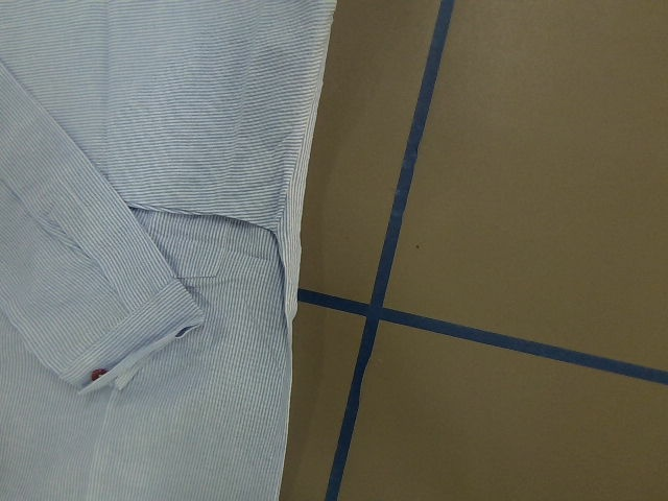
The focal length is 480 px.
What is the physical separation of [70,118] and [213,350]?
0.22 meters

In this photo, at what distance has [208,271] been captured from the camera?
1.243 ft

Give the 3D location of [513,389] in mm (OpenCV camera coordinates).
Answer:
(136, 108, 369)

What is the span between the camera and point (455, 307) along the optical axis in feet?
1.21

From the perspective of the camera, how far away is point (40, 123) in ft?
1.26

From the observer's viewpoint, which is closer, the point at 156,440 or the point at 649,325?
the point at 649,325

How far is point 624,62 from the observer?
1.162 ft

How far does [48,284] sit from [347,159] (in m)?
0.26

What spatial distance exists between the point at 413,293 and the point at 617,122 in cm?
19.6

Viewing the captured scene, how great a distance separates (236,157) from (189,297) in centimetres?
11.5

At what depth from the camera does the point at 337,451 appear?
38.0cm

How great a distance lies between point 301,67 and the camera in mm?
354

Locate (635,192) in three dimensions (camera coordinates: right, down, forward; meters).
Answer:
(0.222, -0.042, 0.357)

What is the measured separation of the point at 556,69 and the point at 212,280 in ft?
1.00

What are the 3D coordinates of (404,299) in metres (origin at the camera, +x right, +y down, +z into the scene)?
(0.053, 0.039, 0.373)

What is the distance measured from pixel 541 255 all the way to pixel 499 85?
0.432 feet

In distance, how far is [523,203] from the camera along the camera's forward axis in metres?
0.36

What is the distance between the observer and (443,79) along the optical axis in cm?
36.4

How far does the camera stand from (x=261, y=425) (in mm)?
380
